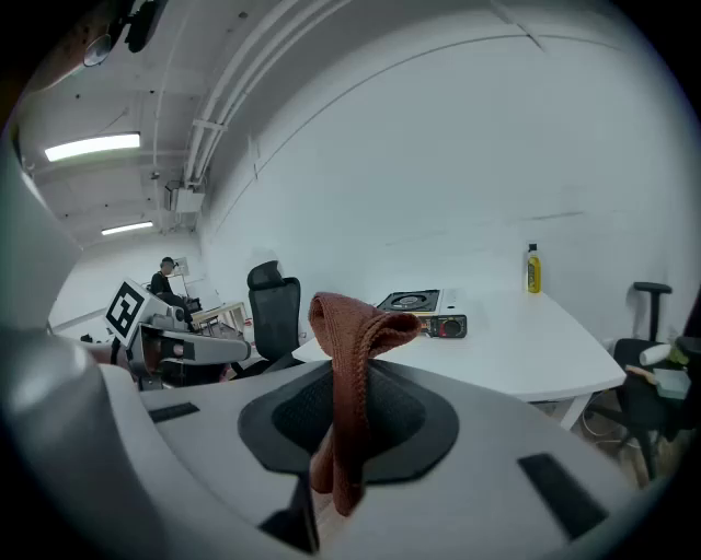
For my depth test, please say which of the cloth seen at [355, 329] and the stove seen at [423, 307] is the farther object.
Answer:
The stove
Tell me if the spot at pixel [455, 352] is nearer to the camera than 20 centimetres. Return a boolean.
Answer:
False
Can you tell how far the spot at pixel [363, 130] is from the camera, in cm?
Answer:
78.7 centimetres
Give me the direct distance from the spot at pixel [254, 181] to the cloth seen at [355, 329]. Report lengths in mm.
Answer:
2113 millimetres
